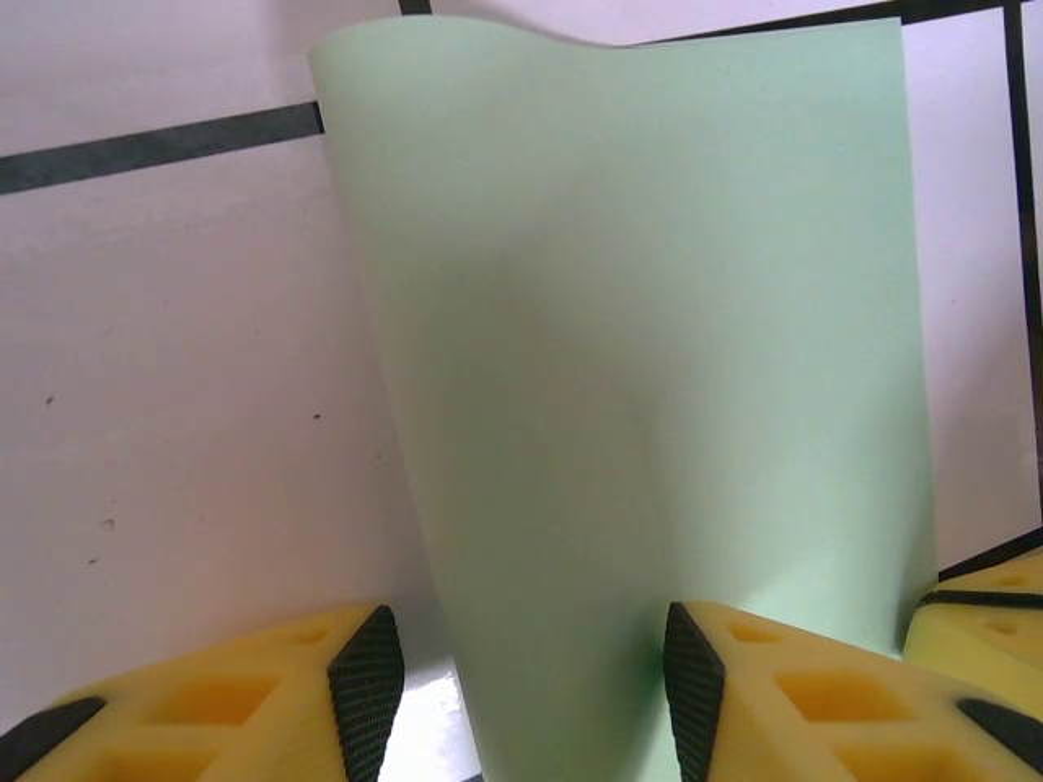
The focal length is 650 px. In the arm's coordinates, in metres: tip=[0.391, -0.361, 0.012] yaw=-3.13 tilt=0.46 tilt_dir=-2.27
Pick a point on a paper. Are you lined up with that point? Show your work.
Paper: at (639, 256)
Going straight down, the gripper lands at: (524, 623)
Gap right in the image ~ 0.018 m
Gap up in the image ~ 0.054 m
Image right, in the arm's axes = (cos(yaw), sin(yaw)) = (cos(-3.13), sin(-3.13)) = (-1.000, -0.012)
Image up, in the arm's axes = (-sin(yaw), cos(yaw)) = (0.012, -1.000)
Move = gap right * image right + gap up * image up = 0.018 * (-1.000, -0.012) + 0.054 * (0.012, -1.000) = (-0.017, -0.054) m
New position = tip + move = (0.391, -0.361) + (-0.017, -0.054) = (0.374, -0.415) m
Distance to move = sqrt((-0.017)**2 + (-0.054)**2) = 0.057 m
Lined up (within 0.02 m)? 0.057 >= 0.02, so no
